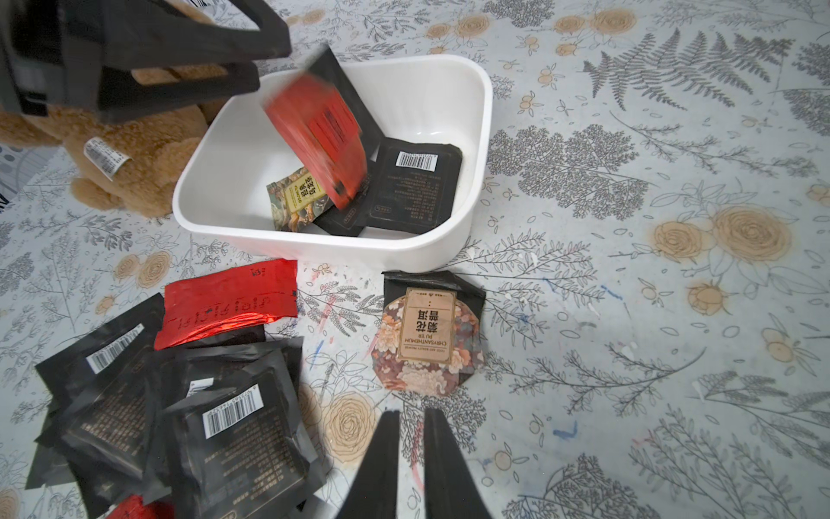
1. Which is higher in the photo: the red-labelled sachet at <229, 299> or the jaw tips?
the red-labelled sachet at <229, 299>
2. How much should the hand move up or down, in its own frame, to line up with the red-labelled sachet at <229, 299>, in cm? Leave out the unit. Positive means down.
3.8
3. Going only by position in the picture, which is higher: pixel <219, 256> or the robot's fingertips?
pixel <219, 256>
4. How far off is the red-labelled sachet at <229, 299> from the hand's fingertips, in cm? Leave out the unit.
19.2
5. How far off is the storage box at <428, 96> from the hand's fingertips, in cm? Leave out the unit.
24.2
